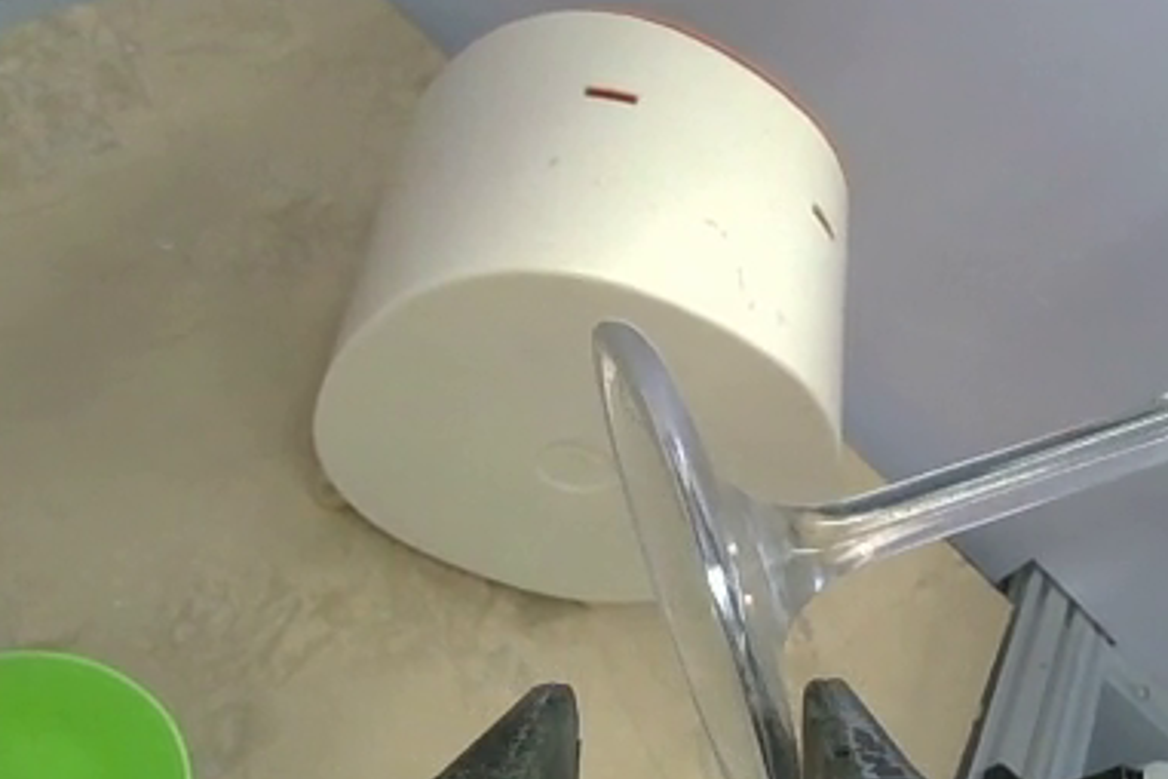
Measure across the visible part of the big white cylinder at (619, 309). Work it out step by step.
True span ≈ 28.1 cm
Edge pixels: (527, 586), (707, 45)
Span in the image = √((707 − 527)² + (586 − 45)²) = 570 px
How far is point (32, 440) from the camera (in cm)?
53.4
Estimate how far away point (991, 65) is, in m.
0.730
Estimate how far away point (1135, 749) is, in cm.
92.1
